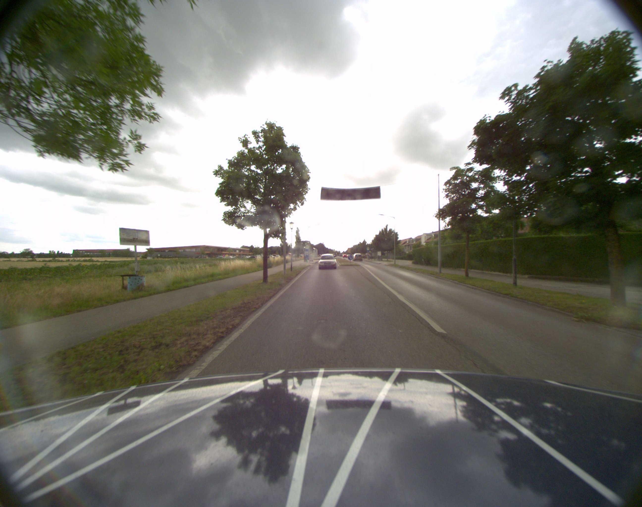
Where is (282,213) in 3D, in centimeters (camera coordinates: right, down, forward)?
(-192, -205, 1087)

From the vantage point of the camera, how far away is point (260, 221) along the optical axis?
10.9 metres

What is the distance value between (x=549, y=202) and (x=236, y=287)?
40.2 feet

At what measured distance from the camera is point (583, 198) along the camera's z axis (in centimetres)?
540

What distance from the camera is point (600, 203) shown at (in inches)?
209

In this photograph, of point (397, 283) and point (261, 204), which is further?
point (397, 283)

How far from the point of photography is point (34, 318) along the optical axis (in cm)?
589

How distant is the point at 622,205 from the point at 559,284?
730 centimetres

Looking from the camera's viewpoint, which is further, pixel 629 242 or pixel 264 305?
pixel 629 242

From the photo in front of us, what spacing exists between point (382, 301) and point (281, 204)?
6350 mm

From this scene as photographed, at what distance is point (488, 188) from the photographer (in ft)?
39.2

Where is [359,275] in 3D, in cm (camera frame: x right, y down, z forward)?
(257, 138, 1564)

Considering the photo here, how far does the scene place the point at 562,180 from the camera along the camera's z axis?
6.07 metres

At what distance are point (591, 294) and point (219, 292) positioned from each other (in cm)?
1467

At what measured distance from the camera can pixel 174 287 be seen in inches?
439

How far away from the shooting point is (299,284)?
12072mm

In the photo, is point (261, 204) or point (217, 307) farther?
point (261, 204)

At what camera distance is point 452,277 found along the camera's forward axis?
1338cm

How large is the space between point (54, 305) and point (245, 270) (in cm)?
1406

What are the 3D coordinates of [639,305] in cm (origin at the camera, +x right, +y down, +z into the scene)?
(916, 143, 651)

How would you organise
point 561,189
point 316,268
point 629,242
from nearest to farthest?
1. point 561,189
2. point 629,242
3. point 316,268

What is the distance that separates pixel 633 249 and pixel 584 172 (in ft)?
27.8

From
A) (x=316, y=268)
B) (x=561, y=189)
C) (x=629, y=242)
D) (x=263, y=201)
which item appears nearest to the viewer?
(x=561, y=189)
